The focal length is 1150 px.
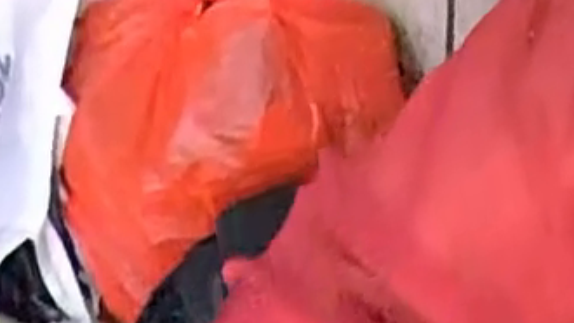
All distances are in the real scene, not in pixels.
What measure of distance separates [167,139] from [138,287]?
0.132 metres

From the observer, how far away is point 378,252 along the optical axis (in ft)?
1.157

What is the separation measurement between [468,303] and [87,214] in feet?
1.960

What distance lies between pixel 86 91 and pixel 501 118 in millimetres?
614

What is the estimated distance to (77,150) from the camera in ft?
2.976

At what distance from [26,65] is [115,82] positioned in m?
0.080

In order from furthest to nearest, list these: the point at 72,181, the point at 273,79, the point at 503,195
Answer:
the point at 72,181
the point at 273,79
the point at 503,195

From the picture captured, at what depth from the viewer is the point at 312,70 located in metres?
0.853

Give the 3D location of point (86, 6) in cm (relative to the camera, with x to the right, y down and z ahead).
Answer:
(-15.7, -12.2, 89.2)

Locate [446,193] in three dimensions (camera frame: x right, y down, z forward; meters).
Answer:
(0.047, 0.009, 0.338)

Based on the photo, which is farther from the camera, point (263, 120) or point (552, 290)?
point (263, 120)

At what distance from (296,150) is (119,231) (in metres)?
0.154

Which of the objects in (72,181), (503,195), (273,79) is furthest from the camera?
(72,181)

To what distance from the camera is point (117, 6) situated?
0.896 m

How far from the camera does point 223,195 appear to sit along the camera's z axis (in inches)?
33.47

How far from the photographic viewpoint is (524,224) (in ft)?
1.105

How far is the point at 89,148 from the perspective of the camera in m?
0.899

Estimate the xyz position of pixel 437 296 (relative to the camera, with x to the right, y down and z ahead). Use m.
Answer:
(0.047, 0.042, 0.359)

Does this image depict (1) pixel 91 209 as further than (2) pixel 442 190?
Yes

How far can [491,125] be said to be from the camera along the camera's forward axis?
32.3 cm

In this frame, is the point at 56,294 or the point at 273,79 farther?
the point at 56,294

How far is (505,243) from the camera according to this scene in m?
0.343

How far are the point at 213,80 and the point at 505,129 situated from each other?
0.527m
